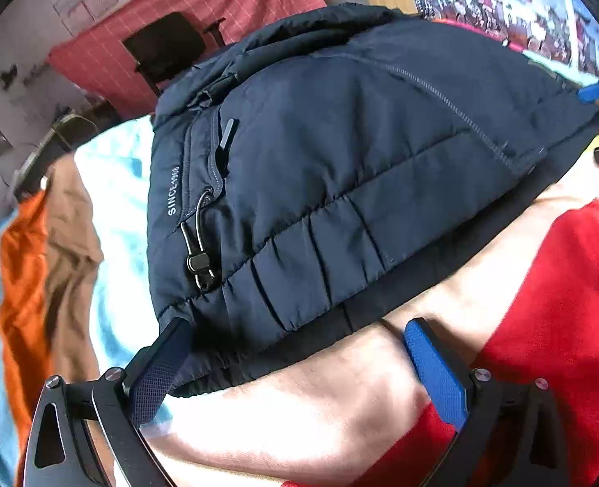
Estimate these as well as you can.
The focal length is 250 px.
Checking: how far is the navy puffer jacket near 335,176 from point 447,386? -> Around 3.5 in.
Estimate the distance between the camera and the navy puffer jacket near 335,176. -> Around 3.9 in.
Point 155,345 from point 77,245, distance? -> Around 12.5 in.
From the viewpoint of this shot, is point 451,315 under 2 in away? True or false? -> False.
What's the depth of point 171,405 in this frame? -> Around 4.5 in.
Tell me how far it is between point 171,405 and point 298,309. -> Around 4.3 in.
